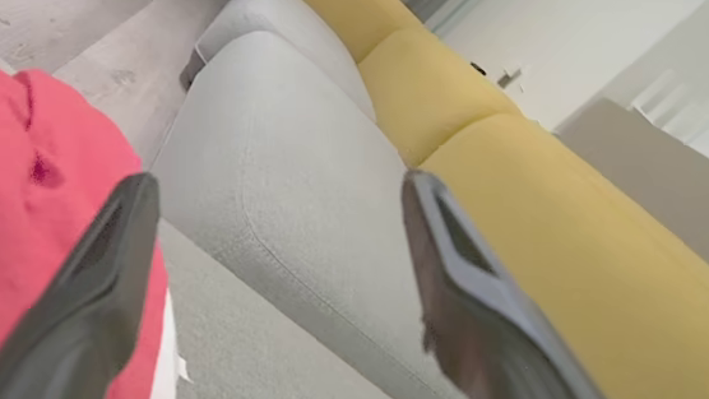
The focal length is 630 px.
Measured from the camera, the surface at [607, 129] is 187cm away.
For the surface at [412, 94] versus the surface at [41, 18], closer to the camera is the surface at [41, 18].
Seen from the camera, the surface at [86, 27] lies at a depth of 153cm.
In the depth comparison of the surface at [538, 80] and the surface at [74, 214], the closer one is the surface at [74, 214].
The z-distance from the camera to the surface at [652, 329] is 95cm.
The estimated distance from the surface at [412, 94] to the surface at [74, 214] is 197cm.
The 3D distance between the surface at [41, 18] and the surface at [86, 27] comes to 18cm.
